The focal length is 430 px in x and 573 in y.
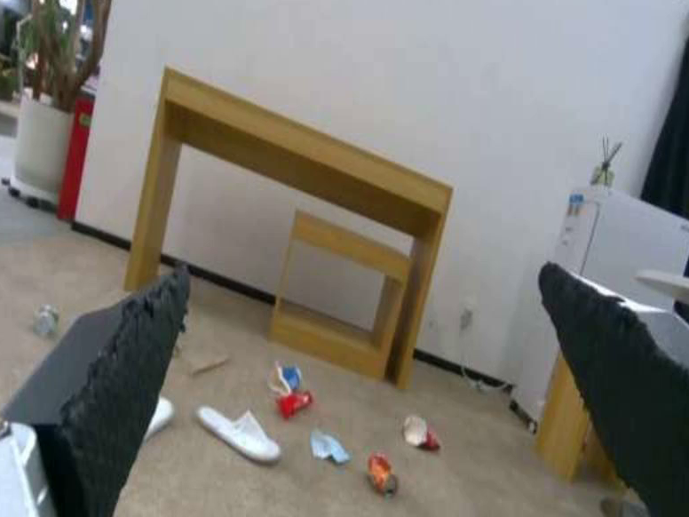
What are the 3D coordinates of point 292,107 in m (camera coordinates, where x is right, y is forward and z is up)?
(-0.302, 2.494, 0.650)

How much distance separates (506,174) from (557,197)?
1.144 feet

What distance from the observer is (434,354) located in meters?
2.68

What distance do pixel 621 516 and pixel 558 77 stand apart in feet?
6.12

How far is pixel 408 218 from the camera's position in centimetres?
222.3

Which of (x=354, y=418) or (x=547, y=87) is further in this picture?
(x=547, y=87)

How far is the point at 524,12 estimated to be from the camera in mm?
2590

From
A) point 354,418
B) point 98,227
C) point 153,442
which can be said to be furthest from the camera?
point 98,227

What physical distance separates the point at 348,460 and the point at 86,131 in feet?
7.25

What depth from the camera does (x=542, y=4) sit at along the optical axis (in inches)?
102.21

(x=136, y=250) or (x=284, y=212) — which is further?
(x=284, y=212)

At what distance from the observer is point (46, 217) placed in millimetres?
2436

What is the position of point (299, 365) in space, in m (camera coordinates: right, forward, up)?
(-0.197, 1.850, -0.350)

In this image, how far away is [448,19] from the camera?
2547mm

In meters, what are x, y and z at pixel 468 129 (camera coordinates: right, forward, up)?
(0.739, 2.612, 0.579)

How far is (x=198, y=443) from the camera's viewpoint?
3.585ft

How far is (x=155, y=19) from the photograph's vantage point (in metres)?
2.38

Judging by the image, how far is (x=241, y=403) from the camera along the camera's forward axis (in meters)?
1.36

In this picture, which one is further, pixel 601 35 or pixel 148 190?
pixel 601 35

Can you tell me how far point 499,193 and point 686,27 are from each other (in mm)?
1373

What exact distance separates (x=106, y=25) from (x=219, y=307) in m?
1.51

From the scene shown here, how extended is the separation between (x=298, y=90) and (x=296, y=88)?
17mm

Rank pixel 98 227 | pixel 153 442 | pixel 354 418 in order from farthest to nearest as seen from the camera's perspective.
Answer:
pixel 98 227 → pixel 354 418 → pixel 153 442
